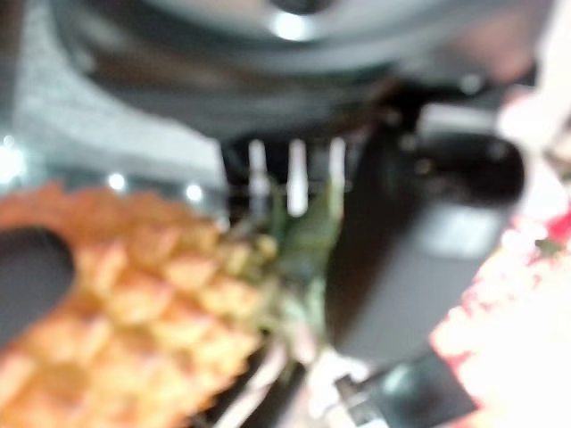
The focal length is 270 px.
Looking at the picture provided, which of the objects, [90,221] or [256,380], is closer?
[90,221]

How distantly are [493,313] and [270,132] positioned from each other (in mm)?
1315

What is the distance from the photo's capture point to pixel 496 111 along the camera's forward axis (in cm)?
4.0

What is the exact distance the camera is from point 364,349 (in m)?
0.070

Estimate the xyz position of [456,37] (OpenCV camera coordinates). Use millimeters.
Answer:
(20, -24, 34)

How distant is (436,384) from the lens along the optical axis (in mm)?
1081

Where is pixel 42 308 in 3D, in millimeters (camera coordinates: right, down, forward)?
(-58, 19, 61)

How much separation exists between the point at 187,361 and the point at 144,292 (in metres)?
0.024

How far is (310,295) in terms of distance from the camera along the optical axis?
0.357 ft

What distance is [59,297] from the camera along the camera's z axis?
0.067m

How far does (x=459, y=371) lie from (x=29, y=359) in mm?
1422

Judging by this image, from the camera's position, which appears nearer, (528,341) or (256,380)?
(256,380)

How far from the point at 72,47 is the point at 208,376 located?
88 mm

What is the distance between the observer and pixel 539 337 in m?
0.985

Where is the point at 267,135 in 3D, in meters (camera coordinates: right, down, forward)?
(-0.009, -0.026, 0.076)

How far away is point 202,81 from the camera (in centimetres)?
4.7

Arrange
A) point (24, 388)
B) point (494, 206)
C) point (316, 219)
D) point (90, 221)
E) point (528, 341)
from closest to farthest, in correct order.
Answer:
point (494, 206) < point (24, 388) < point (90, 221) < point (316, 219) < point (528, 341)

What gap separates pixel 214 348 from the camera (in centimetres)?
8.5

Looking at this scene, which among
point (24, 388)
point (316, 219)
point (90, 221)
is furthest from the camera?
point (316, 219)

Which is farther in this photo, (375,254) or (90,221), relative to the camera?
(90,221)

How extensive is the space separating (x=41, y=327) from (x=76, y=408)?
0.072 ft

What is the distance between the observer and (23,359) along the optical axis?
0.208 ft

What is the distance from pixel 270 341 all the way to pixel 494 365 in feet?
4.358
